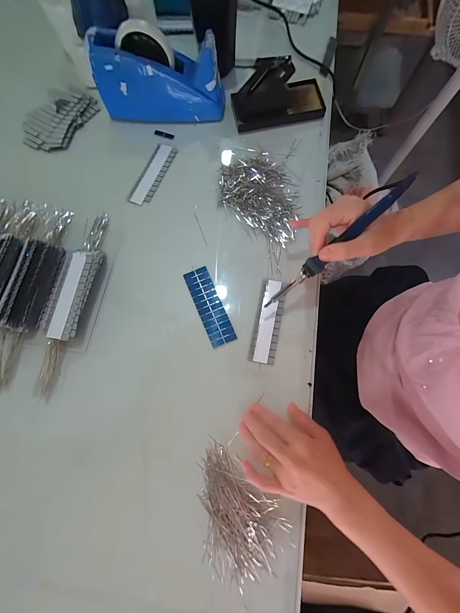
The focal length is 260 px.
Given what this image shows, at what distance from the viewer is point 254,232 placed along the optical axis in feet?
1.394

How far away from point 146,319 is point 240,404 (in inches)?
7.41

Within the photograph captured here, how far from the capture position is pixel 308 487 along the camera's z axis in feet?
0.960

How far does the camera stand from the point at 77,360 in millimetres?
386

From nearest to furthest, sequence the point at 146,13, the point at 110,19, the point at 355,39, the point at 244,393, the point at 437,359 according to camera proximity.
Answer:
1. the point at 437,359
2. the point at 244,393
3. the point at 110,19
4. the point at 146,13
5. the point at 355,39

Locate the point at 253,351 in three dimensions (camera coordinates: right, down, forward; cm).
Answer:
(3.4, 6.6, 37.7)

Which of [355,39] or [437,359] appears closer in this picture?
[437,359]

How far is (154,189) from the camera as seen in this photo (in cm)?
45.2

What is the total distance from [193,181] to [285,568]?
568 mm

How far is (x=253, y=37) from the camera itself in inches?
23.46

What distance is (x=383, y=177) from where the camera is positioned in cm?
107.6

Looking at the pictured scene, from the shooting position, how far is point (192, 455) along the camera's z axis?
0.354 m

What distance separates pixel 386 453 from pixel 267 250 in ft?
1.218

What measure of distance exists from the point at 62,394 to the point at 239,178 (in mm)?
439

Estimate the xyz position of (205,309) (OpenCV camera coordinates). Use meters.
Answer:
(-0.038, 0.004, 0.395)

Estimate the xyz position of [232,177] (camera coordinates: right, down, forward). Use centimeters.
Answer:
(0.4, -22.1, 44.3)

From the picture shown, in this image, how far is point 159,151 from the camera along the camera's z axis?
18.57 inches

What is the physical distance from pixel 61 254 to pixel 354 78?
5.216ft

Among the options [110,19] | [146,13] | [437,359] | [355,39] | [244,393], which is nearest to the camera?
[437,359]

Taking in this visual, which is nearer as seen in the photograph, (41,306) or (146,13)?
(41,306)

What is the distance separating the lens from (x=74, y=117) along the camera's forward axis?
1.575 ft

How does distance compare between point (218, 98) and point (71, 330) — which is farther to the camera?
point (218, 98)

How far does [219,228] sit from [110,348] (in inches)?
10.11
